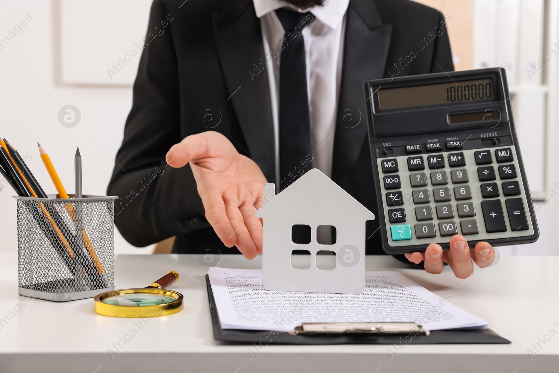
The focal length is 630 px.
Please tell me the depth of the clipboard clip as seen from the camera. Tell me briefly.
Roughly 44.1 centimeters.

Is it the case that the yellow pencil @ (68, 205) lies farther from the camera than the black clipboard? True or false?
True.

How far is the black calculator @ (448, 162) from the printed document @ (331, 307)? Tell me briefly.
approx 22.9 centimeters

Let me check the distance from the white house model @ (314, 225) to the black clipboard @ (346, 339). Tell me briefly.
14.2 centimeters or so.

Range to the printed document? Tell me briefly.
Looks like 50.4 centimeters.

